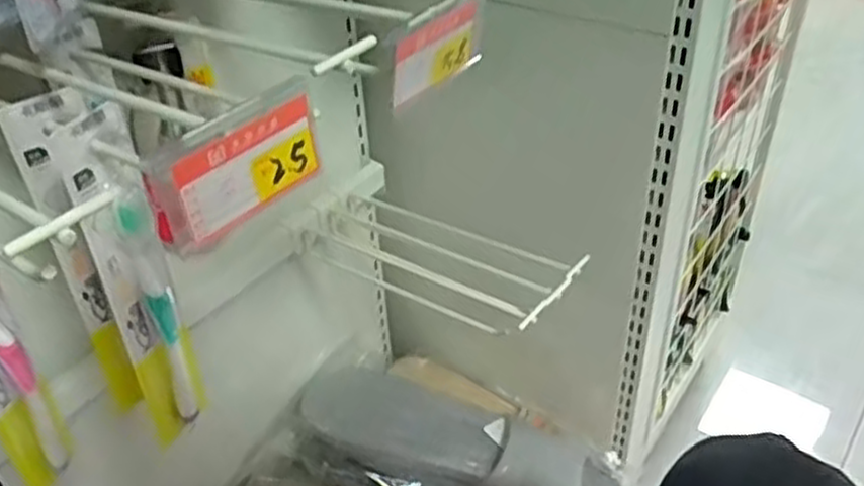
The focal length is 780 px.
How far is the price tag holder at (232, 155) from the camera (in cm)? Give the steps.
Edge pixels: (153, 214), (314, 128)
True size across the view: about 7.5 cm
Size in pixels = sqrt((314 - 153)^2 + (214 - 128)^2) = 183 px
Distance from the camera = focal length * true size / size in pixels = 780 * 7.5 / 183 = 32.0 cm
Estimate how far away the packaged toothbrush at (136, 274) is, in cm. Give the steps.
Edge pixels: (81, 115), (196, 417)
True size across the view: about 18.7 cm
Size in pixels = sqrt((196 - 81)^2 + (417 - 115)^2) = 323 px
Distance from the camera = focal length * true size / size in pixels = 780 * 18.7 / 323 = 45.2 cm
